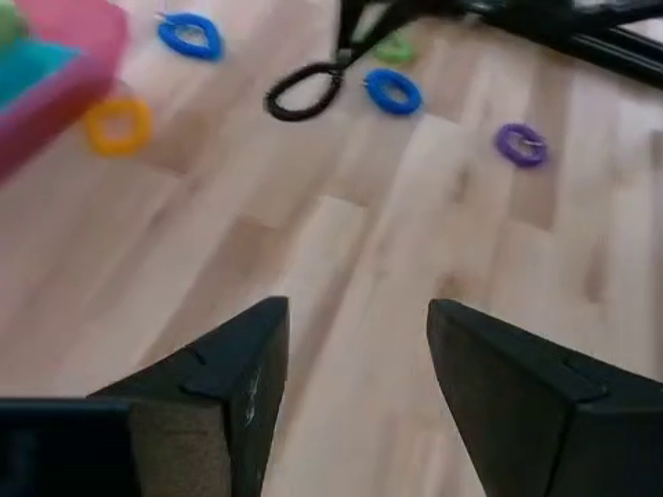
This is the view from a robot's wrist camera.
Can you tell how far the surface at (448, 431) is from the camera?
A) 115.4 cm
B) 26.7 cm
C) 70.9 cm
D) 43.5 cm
B

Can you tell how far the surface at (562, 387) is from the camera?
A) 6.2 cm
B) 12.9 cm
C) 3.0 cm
A

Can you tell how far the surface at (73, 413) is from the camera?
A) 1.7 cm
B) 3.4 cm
B

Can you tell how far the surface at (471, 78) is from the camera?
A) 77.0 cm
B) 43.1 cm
B

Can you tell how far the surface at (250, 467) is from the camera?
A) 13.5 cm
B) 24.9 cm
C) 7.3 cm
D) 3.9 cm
C

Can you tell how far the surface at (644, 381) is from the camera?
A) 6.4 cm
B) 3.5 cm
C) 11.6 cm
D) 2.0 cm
A

